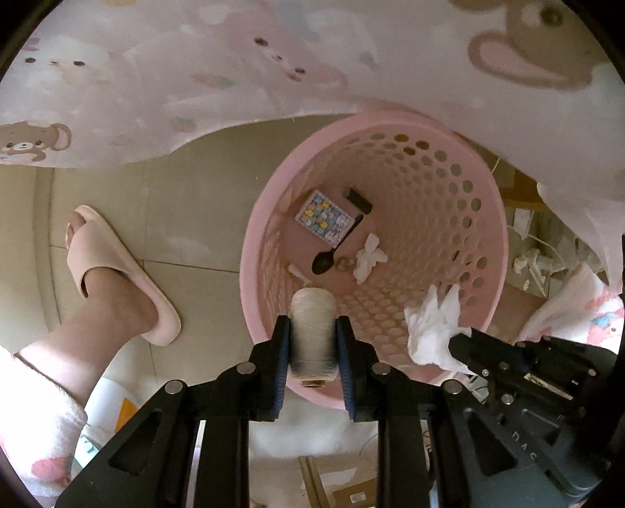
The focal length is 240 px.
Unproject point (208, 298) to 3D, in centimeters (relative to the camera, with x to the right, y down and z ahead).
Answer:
(-16.1, 5.9, 34.8)

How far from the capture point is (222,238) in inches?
13.03

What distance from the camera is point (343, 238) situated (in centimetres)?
35.8

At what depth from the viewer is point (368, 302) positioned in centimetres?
34.2

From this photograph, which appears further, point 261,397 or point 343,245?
point 343,245

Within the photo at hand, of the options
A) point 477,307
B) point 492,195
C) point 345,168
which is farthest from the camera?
point 345,168

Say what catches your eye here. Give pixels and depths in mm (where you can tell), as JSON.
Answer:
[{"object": "cream thread spool", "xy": [313, 331]}, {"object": "pink perforated basket", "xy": [488, 219], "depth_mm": 184}, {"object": "dark tube", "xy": [356, 199], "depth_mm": 351}, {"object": "colourful card", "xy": [325, 215], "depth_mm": 330}, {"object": "tissue", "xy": [429, 328]}, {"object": "black spoon", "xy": [328, 256], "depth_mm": 366}]

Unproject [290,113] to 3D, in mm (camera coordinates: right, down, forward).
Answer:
(-16, -116, 163)

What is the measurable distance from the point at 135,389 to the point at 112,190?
40.0cm

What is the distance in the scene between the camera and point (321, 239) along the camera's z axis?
0.356 m

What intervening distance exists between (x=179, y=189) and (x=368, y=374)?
0.338 meters

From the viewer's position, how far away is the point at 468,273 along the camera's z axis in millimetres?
226

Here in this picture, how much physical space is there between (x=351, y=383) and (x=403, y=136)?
0.572 ft

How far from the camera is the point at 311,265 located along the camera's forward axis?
14.40 inches

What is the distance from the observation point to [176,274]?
327mm

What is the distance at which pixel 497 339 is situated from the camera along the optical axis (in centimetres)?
11.7

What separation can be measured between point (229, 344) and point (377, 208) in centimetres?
32.8

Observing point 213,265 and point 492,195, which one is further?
point 213,265
